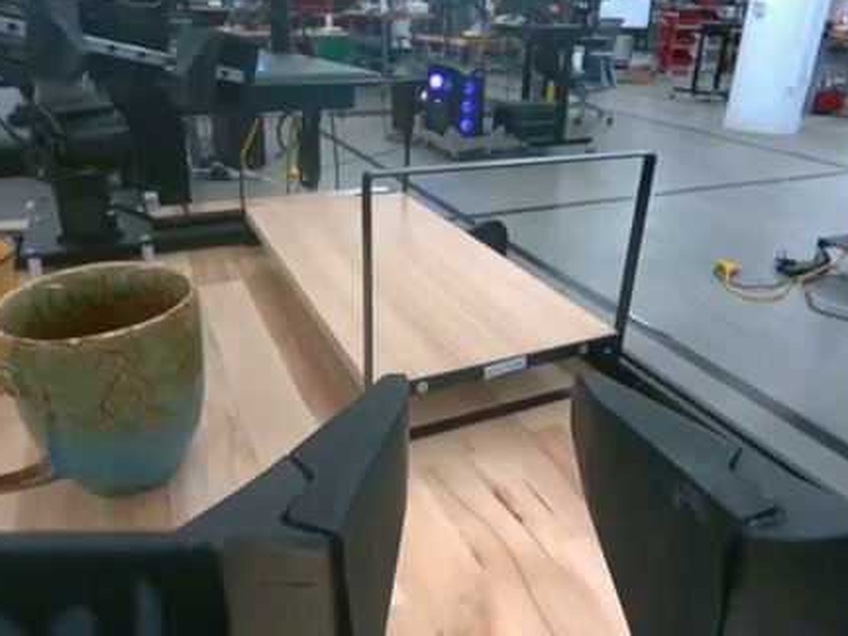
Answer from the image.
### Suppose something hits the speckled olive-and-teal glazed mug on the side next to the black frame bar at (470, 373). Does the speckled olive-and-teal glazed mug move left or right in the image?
left

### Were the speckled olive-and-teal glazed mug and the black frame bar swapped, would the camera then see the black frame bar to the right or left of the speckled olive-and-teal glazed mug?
left

